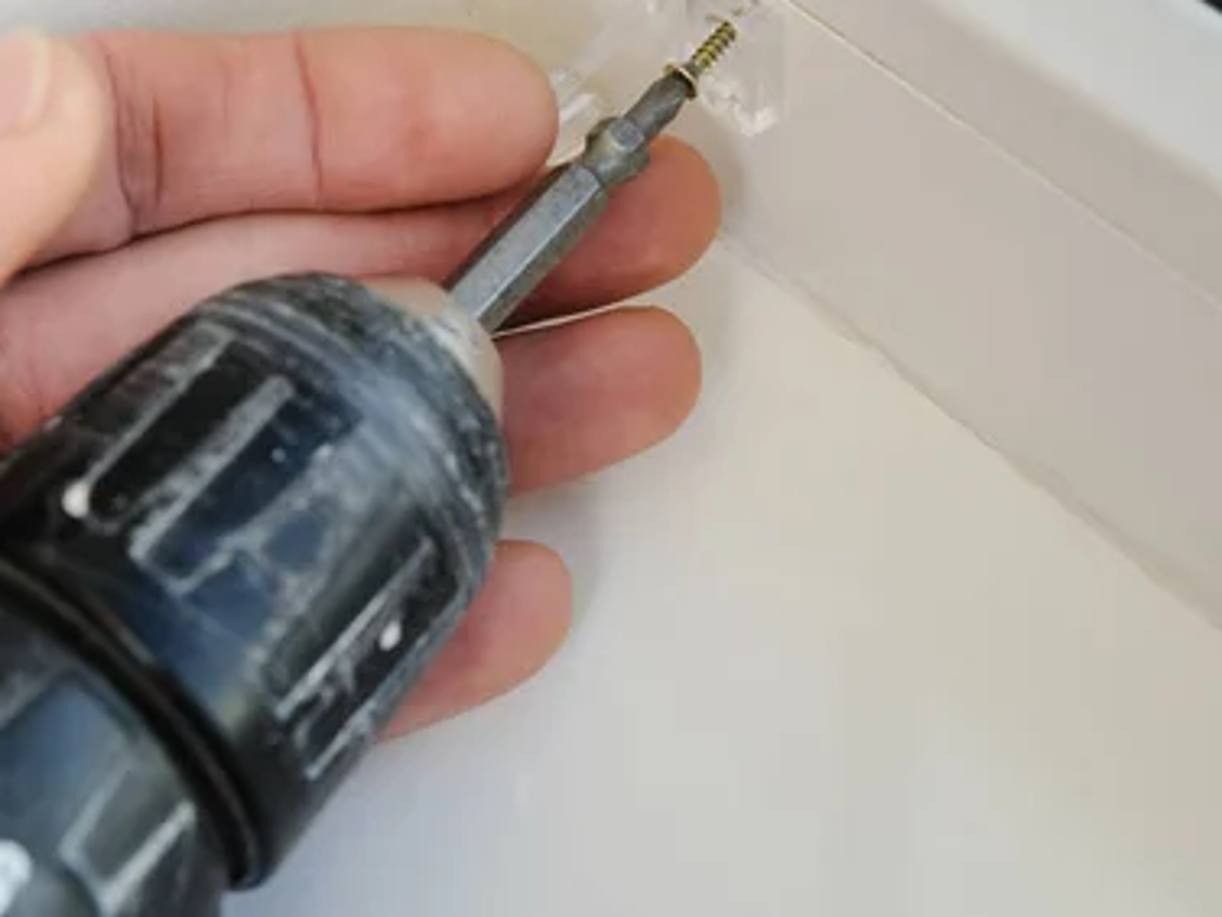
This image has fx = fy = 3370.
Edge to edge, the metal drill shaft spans 0.7 centimetres.
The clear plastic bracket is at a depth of 38.0 centimetres.
